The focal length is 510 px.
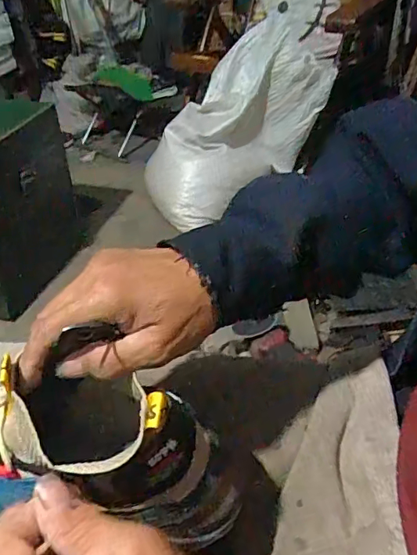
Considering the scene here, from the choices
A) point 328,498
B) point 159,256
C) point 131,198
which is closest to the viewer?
point 159,256

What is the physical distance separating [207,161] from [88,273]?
1096 millimetres

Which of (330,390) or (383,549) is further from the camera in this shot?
(330,390)

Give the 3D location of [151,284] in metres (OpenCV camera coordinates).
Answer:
(-0.036, 0.005, 0.324)

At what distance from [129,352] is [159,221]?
116.6cm

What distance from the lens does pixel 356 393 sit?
0.443m

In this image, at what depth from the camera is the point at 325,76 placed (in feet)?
3.850

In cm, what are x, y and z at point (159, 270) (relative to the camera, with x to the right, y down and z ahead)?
(-3.2, -0.5, 33.7)

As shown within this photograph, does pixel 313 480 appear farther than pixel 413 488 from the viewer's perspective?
Yes

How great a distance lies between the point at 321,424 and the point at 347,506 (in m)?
0.064

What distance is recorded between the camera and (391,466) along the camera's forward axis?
1.239 ft

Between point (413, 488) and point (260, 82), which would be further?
point (260, 82)

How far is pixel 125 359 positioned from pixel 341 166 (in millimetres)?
1316

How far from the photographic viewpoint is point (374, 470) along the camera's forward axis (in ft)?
1.244

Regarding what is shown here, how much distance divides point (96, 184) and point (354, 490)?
1.483 metres

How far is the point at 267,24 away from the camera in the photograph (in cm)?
122.5

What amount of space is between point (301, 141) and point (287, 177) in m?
0.108

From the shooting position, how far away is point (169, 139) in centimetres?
138.9

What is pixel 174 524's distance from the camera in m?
0.346

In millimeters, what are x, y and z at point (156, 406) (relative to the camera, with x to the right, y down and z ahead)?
(-30, 74, 293)

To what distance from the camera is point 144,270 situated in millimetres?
334

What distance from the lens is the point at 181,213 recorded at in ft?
4.599

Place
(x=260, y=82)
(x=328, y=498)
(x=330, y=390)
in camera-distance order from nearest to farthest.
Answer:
1. (x=328, y=498)
2. (x=330, y=390)
3. (x=260, y=82)
